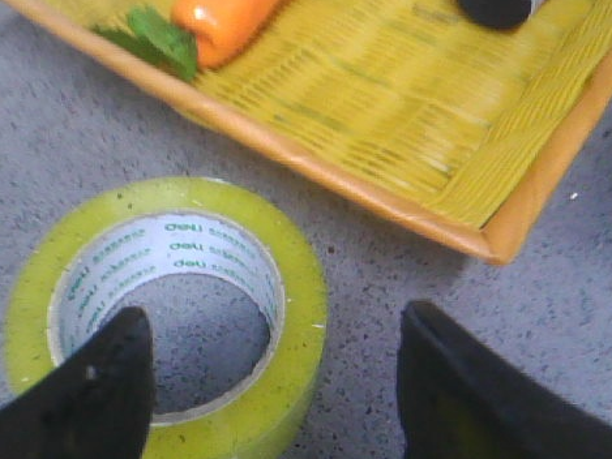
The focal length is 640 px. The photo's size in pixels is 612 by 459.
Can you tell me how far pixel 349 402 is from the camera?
0.259m

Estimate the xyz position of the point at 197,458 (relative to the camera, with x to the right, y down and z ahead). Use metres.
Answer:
(-0.032, 0.068, 0.195)

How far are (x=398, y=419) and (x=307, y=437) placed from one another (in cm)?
14.6

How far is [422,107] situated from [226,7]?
11.4 centimetres

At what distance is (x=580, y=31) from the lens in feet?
1.182

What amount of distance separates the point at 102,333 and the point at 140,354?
1.0 centimetres

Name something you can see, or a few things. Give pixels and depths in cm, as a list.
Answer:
- tape [303,303]: 22.5 cm

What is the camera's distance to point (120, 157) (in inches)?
12.38

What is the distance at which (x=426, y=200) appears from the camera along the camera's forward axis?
0.978ft

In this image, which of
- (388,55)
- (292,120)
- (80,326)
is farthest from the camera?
(388,55)

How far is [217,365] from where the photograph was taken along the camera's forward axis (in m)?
0.264

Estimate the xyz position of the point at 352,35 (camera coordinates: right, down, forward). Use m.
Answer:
(0.027, -0.112, 0.368)

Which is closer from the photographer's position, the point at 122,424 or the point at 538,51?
the point at 122,424

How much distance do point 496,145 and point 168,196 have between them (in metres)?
0.154

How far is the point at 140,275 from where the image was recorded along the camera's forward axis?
275mm

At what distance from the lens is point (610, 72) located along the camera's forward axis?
0.276 m

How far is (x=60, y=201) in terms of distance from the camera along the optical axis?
30.0cm

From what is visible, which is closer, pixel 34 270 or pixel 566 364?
pixel 34 270
